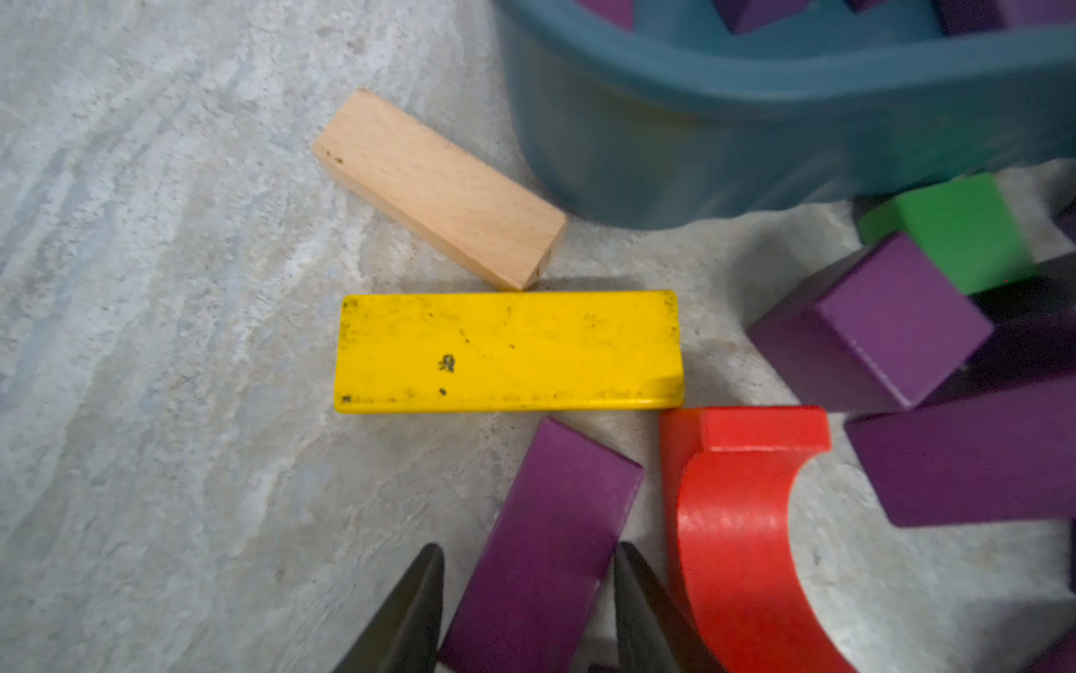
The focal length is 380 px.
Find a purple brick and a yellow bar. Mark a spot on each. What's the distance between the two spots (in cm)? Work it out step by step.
Purple brick: pixel (543, 562), depth ≈ 9.3 cm
Yellow bar: pixel (491, 351), depth ≈ 9.7 cm
Difference in the image plane ≈ 5.0 cm
Depth difference = 9.7 - 9.3 = 0.4 cm
Straight-line distance = √(difference in the image plane² + depth difference²) = √(5.0² + 0.4²) = 5.0 cm
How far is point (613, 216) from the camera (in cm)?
10.5
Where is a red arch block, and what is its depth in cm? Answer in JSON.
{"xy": [734, 454], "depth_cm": 8.4}
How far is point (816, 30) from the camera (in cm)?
12.8
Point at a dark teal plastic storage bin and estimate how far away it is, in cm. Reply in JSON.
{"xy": [805, 99], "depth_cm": 5.3}
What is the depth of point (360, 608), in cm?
10.0
